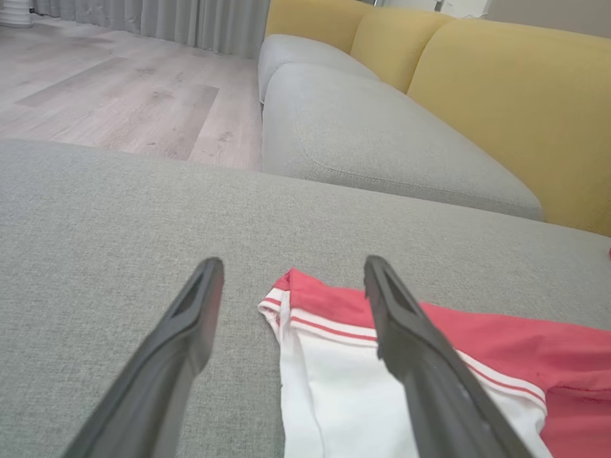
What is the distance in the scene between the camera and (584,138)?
751 mm

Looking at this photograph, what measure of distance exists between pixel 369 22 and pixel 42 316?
2.60 metres

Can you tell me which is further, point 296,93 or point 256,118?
point 256,118

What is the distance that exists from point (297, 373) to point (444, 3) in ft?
7.98

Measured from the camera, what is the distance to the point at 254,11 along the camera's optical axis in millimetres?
3233

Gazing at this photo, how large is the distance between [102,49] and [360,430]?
301.9 cm

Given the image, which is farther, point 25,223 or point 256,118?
point 256,118

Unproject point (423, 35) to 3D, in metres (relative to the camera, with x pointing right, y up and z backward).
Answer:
(0.519, 0.852, -1.579)

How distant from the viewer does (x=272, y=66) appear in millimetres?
1713

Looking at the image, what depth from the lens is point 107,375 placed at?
0.18m

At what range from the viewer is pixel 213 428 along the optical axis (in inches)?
7.01

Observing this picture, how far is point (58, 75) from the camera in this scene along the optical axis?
5.758ft

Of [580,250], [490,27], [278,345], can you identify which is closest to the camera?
[278,345]

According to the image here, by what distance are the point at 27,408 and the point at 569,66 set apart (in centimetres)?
110.8

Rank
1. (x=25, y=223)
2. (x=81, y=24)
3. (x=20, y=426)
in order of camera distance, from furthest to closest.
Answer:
(x=81, y=24) → (x=25, y=223) → (x=20, y=426)

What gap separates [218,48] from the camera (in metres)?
3.37

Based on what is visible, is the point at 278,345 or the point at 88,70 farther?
the point at 88,70

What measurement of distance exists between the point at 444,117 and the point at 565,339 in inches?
46.26

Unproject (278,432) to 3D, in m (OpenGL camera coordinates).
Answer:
(-0.014, -0.109, -0.184)

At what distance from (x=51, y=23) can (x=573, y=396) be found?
393.1 cm

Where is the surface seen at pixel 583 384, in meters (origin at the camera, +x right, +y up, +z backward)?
(0.187, -0.105, -0.235)

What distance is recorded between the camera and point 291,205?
0.39m

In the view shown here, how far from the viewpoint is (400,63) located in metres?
1.70
